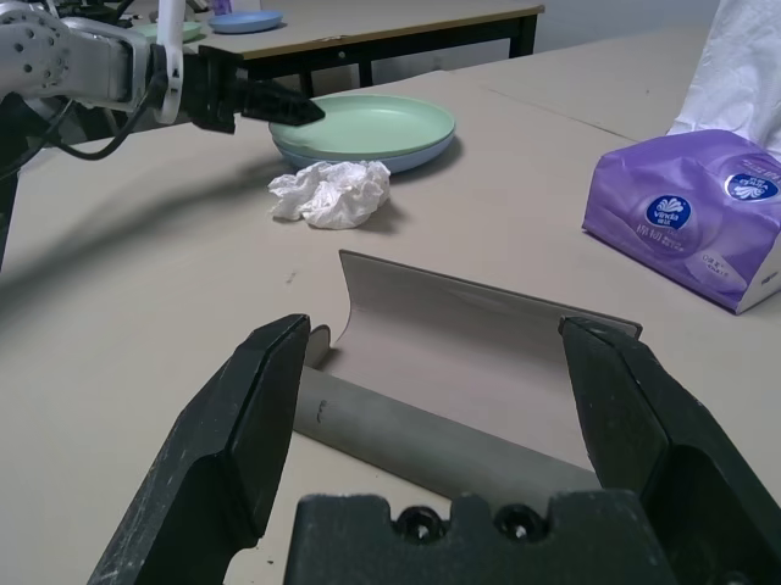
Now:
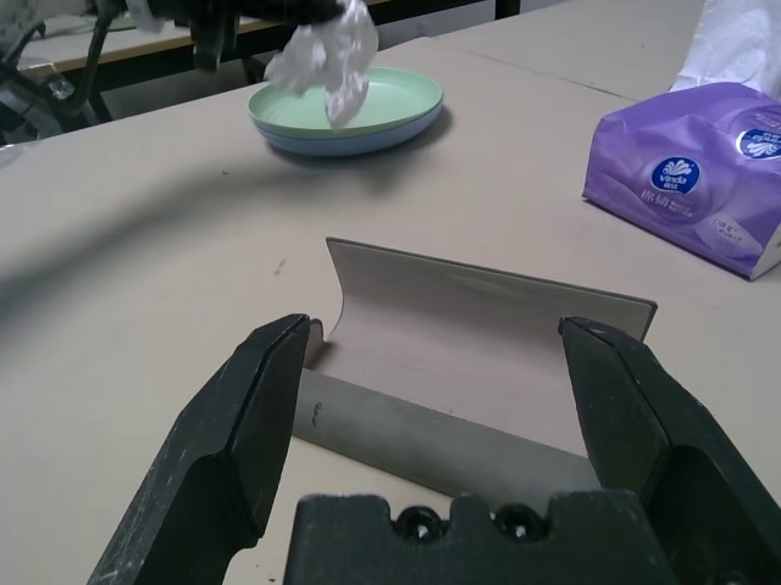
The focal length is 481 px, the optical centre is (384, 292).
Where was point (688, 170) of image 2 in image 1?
[680, 207]
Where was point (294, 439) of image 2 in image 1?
[298, 435]
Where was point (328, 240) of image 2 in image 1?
[341, 252]
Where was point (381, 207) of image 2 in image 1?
[390, 227]
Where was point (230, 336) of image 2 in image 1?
[241, 338]
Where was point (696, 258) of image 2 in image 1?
[686, 291]
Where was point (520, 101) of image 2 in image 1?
[527, 136]
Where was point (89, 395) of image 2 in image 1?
[105, 384]
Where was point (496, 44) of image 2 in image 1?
[507, 81]
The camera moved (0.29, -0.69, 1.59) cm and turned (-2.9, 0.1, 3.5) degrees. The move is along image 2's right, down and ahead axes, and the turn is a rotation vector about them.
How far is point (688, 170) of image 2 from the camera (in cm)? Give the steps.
Match in image 1: (680, 207)
Lens distortion: small
With the camera's turn undone = (680, 207) rotated by (2.9, -0.1, -3.5) degrees = (676, 164)
Parallax in x = 676 - 688 = -12 px
Pixels from centre = 676 - 384 = 292 px
Depth = (focal length × move right - pixels from centre × move ahead) / parallax = (481 × 0.29 - 292 × 1.59) / (-12) = (139.49 - 464.28) / (-12) = -324.79 / (-12) = 27.1 cm
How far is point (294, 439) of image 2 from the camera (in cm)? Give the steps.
Match in image 1: (298, 435)
Lens distortion: small
With the camera's turn undone = (298, 435) rotated by (2.9, -0.1, -3.5) degrees = (306, 414)
Parallax in y = 414 - 439 = -25 px
Pixels from centre = 414 - 292 = 122 px
Depth = (focal length × move down - pixels from centre × move ahead) / parallax = (481 × (-0.69) - 122 × 1.59) / (-25) = (-331.89 - 193.98) / (-25) = -525.87 / (-25) = 21.0 cm
